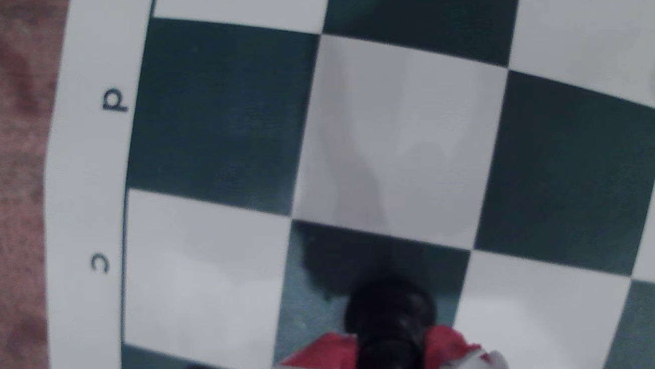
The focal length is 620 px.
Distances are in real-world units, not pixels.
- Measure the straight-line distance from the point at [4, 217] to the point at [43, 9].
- 2.0 inches
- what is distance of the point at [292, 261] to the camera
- 5.0 inches
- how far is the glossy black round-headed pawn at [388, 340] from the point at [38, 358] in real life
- 3.7 inches
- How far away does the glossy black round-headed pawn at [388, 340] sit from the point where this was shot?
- 4.3 inches
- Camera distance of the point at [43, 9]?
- 4.8 inches
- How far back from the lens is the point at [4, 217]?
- 5.3 inches
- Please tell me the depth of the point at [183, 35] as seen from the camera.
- 4.8 inches
